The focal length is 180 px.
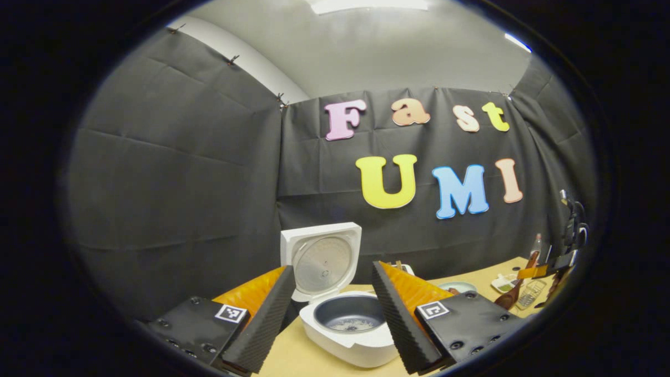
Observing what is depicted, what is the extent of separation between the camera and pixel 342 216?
0.97m

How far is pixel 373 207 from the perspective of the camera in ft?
3.09

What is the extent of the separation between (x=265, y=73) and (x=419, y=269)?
2842 millimetres

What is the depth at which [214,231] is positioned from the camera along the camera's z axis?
639 millimetres

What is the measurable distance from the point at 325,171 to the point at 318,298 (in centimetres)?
78.1

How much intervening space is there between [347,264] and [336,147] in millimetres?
790

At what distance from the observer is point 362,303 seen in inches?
16.94

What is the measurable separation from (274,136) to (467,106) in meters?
1.45

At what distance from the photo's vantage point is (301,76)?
238.2 cm

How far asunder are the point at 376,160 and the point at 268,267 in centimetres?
96.3

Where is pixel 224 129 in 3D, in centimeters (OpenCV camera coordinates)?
(-56.1, -34.3, 73.3)

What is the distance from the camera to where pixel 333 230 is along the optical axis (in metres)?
0.45

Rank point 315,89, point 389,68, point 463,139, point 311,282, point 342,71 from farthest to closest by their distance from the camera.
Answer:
1. point 315,89
2. point 342,71
3. point 389,68
4. point 463,139
5. point 311,282

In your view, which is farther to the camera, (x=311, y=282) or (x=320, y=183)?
(x=320, y=183)

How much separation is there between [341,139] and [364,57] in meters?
2.02

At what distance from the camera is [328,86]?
2669 millimetres

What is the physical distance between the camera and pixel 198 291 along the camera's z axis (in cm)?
45.4

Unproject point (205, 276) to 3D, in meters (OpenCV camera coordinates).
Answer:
(-0.554, 0.433, 0.523)

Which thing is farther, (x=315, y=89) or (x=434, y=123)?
(x=315, y=89)

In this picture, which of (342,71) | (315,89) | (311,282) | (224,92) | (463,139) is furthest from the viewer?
(315,89)

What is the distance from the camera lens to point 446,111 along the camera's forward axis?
0.93m

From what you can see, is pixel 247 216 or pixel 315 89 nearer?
pixel 247 216

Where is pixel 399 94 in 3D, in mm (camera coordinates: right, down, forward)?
(466, -758, 1045)
